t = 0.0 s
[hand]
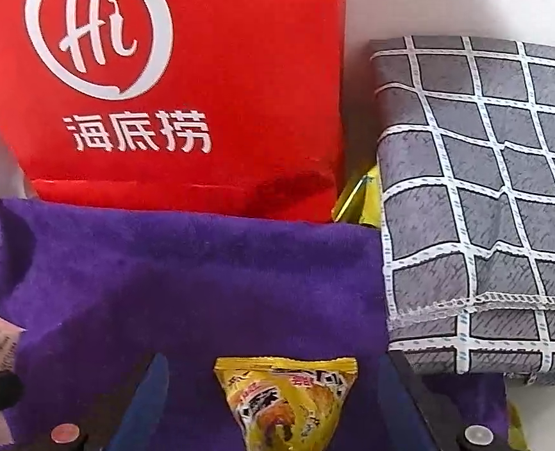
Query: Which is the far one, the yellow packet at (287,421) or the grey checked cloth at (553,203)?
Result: The grey checked cloth
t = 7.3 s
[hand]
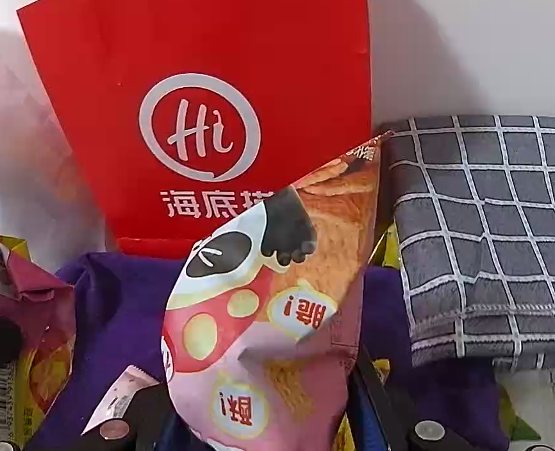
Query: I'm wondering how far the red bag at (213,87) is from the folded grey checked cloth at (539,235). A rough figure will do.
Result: 0.27 m
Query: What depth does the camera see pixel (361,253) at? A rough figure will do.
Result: 0.09 m
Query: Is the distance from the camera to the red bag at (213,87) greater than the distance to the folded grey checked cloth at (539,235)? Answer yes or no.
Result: No
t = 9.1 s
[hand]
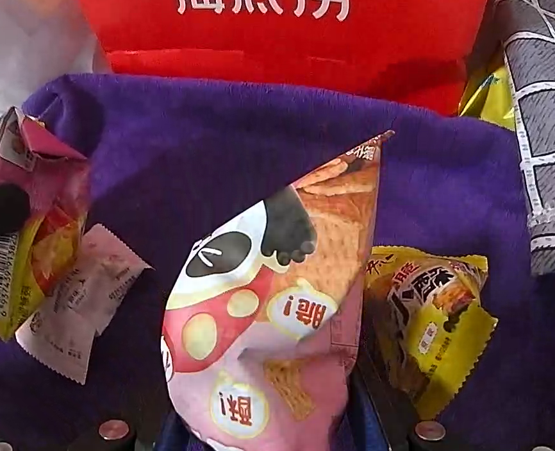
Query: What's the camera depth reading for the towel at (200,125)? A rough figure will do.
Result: 0.23 m
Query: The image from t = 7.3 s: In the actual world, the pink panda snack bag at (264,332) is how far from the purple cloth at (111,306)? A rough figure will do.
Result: 0.30 m
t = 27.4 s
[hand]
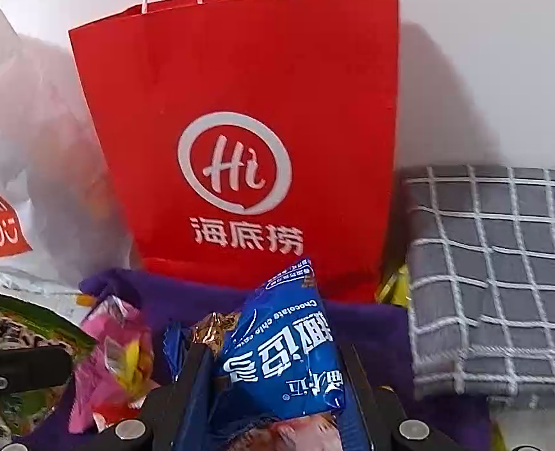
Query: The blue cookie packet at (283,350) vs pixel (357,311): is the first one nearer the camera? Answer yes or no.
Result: Yes
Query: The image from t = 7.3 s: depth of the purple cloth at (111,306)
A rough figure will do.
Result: 0.33 m
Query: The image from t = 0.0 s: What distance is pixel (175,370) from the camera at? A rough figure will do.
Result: 0.20 m
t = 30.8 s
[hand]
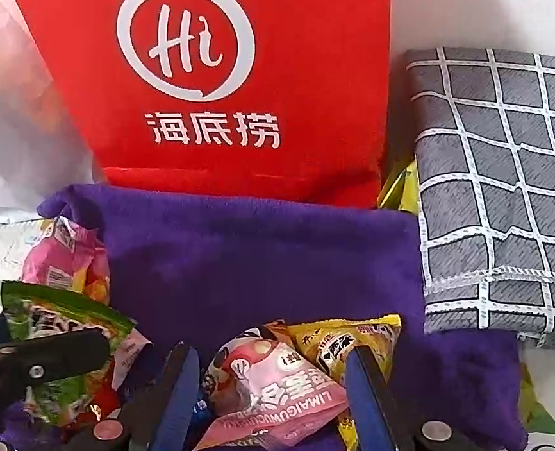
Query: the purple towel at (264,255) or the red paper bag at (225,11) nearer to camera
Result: The red paper bag
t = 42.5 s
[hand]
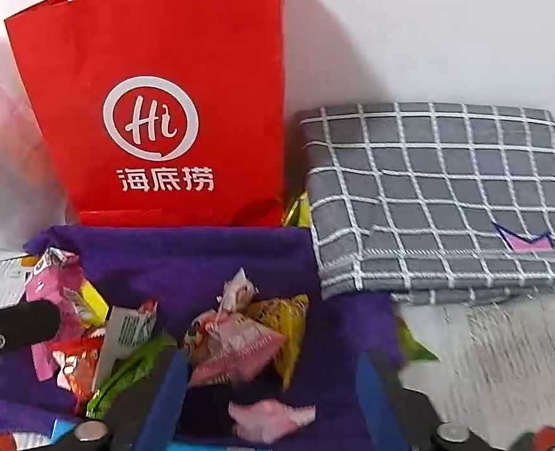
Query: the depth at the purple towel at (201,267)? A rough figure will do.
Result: 0.39 m
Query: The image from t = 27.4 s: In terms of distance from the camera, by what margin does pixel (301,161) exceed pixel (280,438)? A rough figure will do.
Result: 0.05 m
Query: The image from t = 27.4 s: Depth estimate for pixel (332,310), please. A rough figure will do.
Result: 0.32 m
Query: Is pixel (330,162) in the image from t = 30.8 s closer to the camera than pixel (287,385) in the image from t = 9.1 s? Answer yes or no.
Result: No
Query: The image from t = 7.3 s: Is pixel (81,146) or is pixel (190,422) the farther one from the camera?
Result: Pixel (81,146)
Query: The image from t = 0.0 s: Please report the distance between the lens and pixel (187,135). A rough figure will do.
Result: 0.20 m
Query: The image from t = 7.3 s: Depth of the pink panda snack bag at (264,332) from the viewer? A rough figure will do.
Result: 0.08 m
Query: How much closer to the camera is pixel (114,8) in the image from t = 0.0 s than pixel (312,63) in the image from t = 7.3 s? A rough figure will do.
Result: 0.07 m
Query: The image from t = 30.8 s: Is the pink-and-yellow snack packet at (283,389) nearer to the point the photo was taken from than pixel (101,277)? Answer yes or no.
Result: Yes
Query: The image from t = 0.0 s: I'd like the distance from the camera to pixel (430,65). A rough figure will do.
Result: 0.24 m
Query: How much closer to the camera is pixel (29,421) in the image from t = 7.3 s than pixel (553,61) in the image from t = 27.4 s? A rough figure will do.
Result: 0.16 m
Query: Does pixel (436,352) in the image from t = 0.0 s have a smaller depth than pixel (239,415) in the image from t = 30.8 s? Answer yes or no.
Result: Yes
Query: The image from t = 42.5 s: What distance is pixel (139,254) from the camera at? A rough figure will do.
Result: 0.39 m
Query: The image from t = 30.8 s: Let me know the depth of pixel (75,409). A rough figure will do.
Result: 0.15 m
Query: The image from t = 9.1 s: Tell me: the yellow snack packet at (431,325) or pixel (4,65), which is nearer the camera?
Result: The yellow snack packet at (431,325)
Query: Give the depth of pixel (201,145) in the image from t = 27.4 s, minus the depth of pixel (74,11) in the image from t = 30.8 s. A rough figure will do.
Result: 0.08 m
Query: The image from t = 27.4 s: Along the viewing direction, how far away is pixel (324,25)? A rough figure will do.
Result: 0.21 m
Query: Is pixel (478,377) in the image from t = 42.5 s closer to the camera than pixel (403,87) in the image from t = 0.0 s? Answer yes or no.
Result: No
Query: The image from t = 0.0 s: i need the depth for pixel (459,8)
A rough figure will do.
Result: 0.23 m
